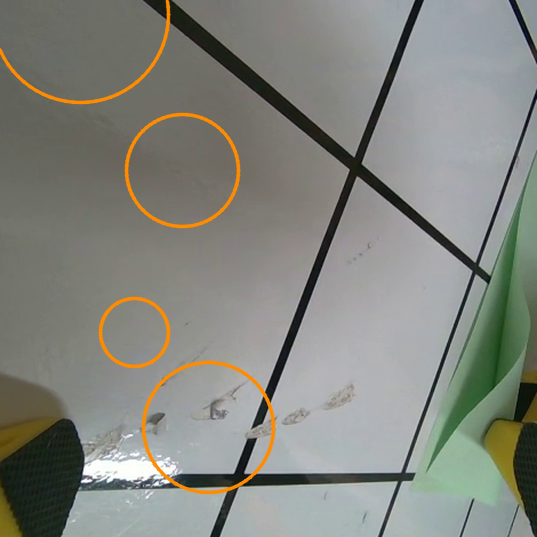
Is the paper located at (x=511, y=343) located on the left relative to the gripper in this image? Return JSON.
{"answer": false}
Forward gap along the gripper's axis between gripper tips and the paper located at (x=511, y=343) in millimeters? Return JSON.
{"answer_mm": 131}
